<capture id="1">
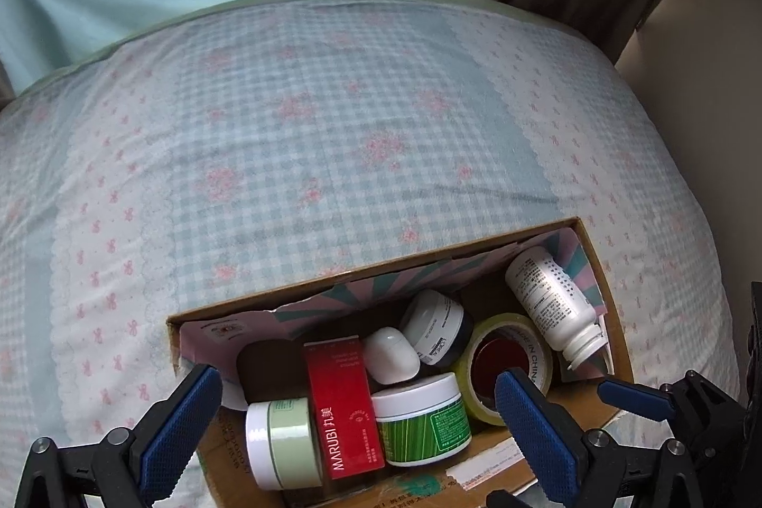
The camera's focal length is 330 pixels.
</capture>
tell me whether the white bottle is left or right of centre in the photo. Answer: right
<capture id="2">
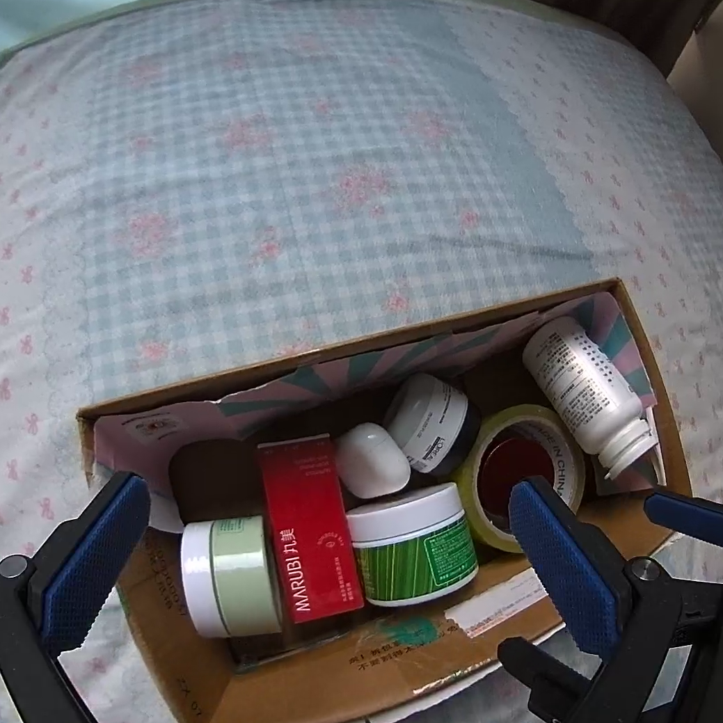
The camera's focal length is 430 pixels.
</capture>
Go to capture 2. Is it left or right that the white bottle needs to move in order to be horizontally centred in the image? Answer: left
